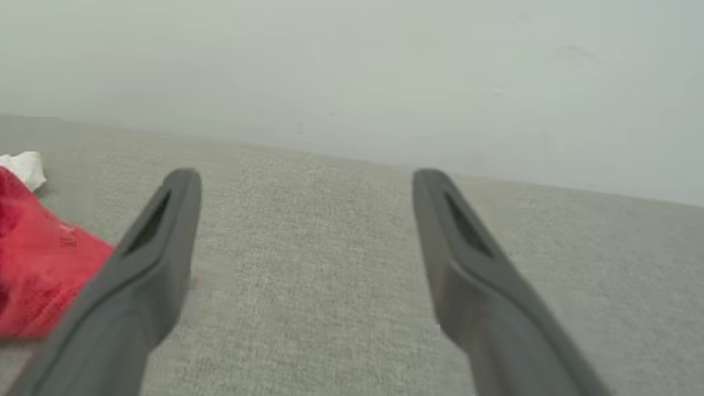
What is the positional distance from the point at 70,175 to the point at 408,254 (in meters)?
0.24

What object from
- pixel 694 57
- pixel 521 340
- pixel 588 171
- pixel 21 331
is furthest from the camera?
pixel 588 171

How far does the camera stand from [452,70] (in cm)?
55.9

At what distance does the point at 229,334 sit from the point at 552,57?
0.45 meters

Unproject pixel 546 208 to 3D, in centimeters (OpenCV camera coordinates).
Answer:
(14.1, 0.6, 40.1)

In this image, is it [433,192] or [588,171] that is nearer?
[433,192]

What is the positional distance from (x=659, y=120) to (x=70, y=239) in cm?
56.9

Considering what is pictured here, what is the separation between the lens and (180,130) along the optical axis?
0.62 meters

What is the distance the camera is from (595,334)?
28.7 cm

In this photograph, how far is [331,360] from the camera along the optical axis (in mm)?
247

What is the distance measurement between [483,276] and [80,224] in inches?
11.34

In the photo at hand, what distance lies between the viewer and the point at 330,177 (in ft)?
1.30

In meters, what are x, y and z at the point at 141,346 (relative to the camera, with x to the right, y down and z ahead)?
(-0.032, 0.022, 0.078)

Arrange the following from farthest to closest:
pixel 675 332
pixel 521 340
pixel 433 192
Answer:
pixel 675 332 > pixel 433 192 > pixel 521 340

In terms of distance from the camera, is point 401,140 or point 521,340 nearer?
point 521,340

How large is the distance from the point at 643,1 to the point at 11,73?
2.307 feet

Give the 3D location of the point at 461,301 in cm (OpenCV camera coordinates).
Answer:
(1.7, 1.6, 8.6)

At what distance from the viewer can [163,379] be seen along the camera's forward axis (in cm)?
22.6

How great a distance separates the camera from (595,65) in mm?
547

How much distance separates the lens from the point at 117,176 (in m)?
0.36

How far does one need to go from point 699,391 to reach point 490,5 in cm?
38.3

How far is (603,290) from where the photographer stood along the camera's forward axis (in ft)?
1.05
